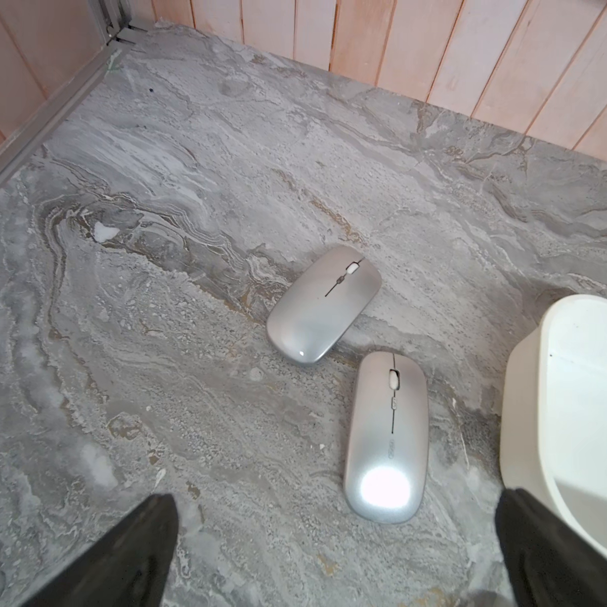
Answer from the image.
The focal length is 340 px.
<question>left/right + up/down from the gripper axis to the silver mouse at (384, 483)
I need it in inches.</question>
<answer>Go 1.2in to the right and 4.1in down.</answer>
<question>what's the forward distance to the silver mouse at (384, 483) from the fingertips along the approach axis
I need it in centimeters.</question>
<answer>About 8.5cm, forward only.</answer>
